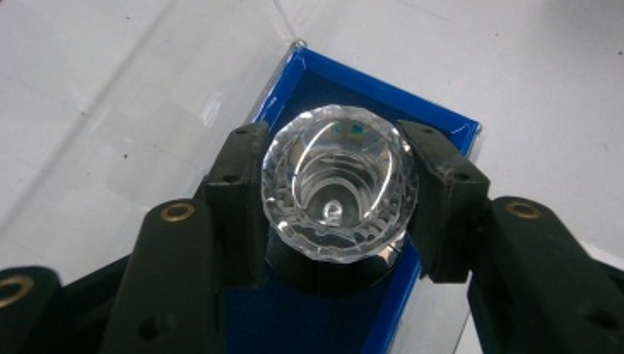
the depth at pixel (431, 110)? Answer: Around 152 mm.
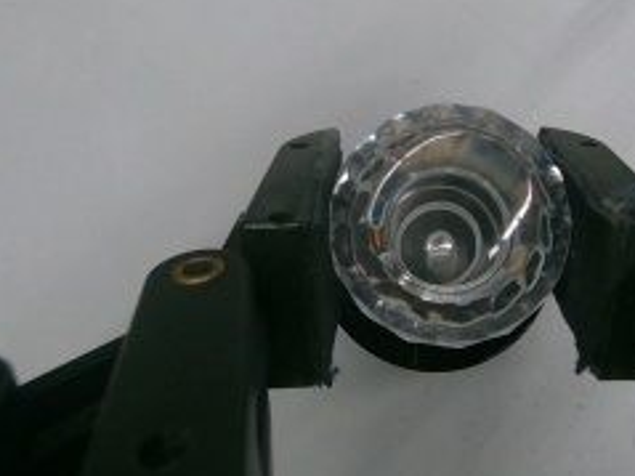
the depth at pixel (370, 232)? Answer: Around 94 mm.
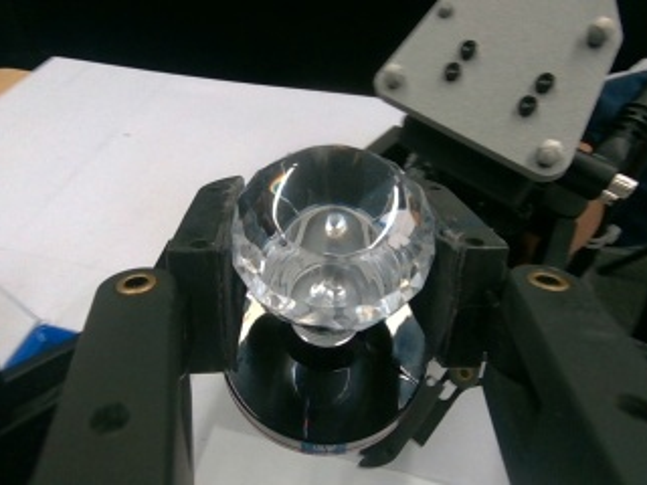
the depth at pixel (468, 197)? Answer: Around 165 mm.
